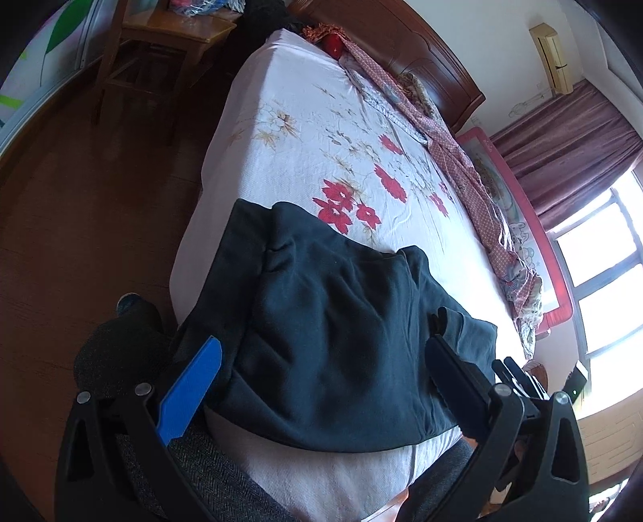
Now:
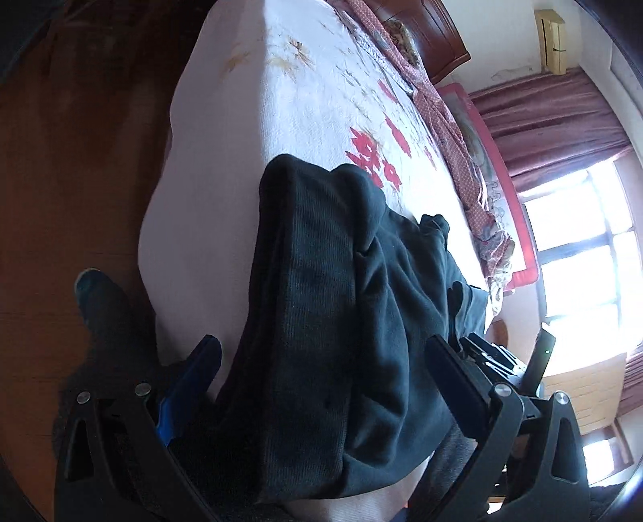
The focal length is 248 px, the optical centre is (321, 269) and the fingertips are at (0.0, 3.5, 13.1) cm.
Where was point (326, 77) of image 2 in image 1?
[308, 141]
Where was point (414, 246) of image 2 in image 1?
[369, 268]
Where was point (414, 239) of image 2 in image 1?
[370, 263]
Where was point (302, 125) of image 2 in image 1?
[274, 181]
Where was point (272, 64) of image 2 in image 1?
[256, 138]
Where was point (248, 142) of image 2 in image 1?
[231, 194]
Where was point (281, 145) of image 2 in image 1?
[252, 196]
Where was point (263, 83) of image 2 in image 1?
[246, 154]
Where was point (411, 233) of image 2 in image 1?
[369, 258]
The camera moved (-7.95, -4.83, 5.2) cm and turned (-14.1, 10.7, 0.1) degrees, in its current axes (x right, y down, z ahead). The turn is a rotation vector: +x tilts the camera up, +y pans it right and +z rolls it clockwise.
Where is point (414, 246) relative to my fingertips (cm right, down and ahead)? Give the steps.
Same point in image 1: (369, 268)
Lens distortion: small
Corrected for the turn = (369, 268) rotated by (14.1, -10.7, -0.1) degrees = (323, 206)
Shift in x = 323 - 414 = -91 px
Pixels from centre = 323 - 321 = 2 px
Depth = (focal length * move right - pixels from centre * move ahead) / shift = (248 * (-7.95) - 2 * 5.2) / (-91) = (-1971.6 - 10.4) / (-91) = -1982 / (-91) = 21.8 cm
Right of the camera ~ 8.6 cm
Down from the camera ~ -2.1 cm
From the fingertips = (right, down, depth) - fingertips = (8.6, -2.1, 21.8) - (0.0, 3.5, 13.1) = (8.6, -5.6, 8.7) cm
Between the fingers? no
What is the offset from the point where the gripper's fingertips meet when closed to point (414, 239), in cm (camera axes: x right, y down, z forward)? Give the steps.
Same point in image 1: (370, 263)
Lens distortion: small
Corrected for the turn = (370, 263) rotated by (14.1, -10.7, -0.1) degrees = (324, 201)
Shift in x = 324 - 414 = -90 px
Pixels from centre = 324 - 321 = 3 px
Depth = (focal length * move right - pixels from centre * move ahead) / shift = (248 * (-7.95) - 3 * 5.2) / (-90) = (-1971.6 - 15.6) / (-90) = -1987.2 / (-90) = 22.1 cm
Right of the camera ~ 8.7 cm
Down from the camera ~ -2.8 cm
From the fingertips = (right, down, depth) - fingertips = (8.7, -2.8, 22.1) - (0.0, 3.5, 13.1) = (8.7, -6.3, 9.0) cm
Between the fingers? no
